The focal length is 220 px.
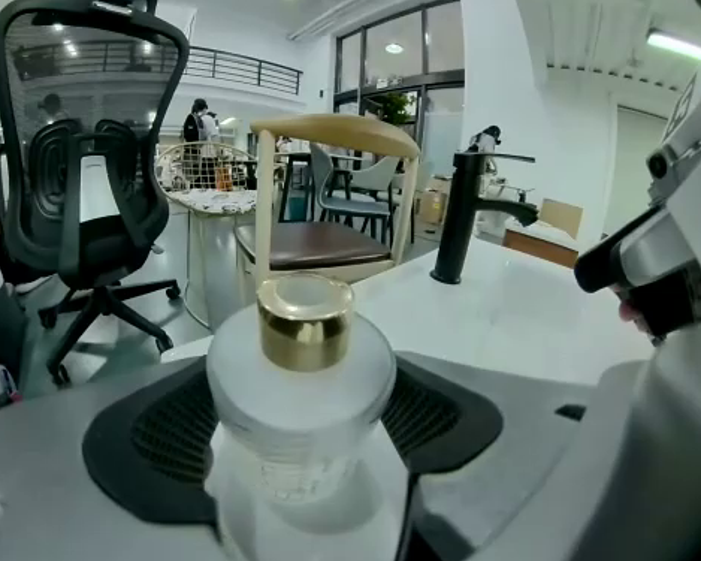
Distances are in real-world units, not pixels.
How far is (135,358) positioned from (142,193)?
1.863 ft

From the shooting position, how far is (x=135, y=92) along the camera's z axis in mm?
284

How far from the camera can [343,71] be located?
436.5 cm

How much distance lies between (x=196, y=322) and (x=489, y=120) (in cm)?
450.7

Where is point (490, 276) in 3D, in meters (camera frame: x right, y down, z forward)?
(0.247, -0.003, 0.381)

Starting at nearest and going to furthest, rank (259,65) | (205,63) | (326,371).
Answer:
(326,371) → (205,63) → (259,65)

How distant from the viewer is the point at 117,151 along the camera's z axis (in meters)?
0.331

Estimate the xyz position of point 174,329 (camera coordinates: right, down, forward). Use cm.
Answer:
(-69.2, 22.4, 73.5)

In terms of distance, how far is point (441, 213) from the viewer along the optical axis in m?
3.425

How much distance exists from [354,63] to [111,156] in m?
6.340

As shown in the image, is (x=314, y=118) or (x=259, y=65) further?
(x=259, y=65)

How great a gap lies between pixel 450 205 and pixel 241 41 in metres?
6.610

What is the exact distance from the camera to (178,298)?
893mm

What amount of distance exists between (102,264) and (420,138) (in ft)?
16.684

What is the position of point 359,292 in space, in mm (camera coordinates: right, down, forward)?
(10, 13, 255)

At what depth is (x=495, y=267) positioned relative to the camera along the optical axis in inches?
16.61

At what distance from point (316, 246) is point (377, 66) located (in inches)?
231.83

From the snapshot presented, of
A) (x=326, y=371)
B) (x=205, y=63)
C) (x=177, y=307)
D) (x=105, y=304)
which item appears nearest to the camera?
(x=326, y=371)

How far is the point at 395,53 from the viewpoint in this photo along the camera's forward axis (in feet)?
11.669

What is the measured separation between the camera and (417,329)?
22.3 cm

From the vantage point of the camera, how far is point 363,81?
13.766ft

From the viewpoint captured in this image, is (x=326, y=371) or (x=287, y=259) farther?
(x=287, y=259)

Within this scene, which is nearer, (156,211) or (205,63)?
(156,211)
